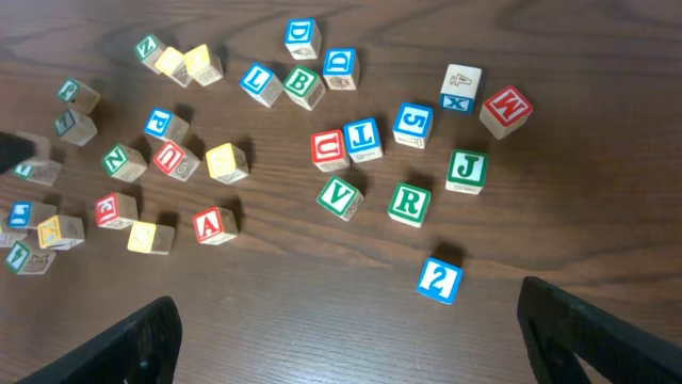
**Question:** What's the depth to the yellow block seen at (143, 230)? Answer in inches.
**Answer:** 14.2 inches

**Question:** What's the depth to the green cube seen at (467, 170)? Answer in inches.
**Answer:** 11.5 inches

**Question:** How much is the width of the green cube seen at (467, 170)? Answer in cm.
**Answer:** 3.0 centimeters

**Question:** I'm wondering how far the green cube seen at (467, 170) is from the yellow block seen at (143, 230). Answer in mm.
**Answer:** 327 millimeters

